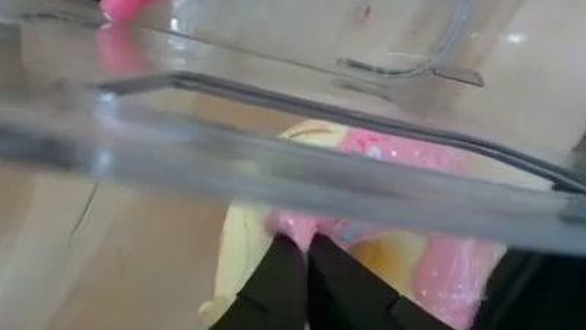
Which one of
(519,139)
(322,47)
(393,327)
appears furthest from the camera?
(519,139)

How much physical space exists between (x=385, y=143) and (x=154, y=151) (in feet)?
0.208

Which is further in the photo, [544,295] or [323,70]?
[544,295]

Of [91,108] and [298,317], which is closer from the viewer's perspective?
[298,317]

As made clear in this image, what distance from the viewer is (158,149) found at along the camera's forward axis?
0.430ft

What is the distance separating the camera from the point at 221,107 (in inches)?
5.47

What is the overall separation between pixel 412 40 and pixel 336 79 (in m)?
0.029

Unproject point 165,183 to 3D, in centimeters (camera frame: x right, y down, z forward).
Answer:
(-3.7, 0.5, 13.7)

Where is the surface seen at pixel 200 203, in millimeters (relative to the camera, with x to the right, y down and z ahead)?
(-28, 12, 144)

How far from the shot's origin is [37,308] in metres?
0.136

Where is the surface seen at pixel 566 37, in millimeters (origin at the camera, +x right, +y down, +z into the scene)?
(101, -47, 181)

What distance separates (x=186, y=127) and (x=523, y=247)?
0.146m

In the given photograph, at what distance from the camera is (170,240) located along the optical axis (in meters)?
0.146

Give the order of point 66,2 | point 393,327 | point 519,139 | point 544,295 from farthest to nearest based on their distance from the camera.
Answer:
1. point 544,295
2. point 519,139
3. point 66,2
4. point 393,327

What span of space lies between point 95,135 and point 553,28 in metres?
0.162

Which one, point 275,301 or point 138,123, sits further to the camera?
point 138,123

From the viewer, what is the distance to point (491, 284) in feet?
0.662

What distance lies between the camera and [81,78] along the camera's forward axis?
122 millimetres

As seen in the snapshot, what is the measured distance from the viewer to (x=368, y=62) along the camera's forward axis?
15.3 centimetres

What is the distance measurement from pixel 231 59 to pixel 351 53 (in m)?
0.038

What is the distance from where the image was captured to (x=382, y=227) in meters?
0.122

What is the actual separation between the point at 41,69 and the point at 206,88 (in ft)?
0.144

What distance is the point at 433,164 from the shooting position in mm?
137
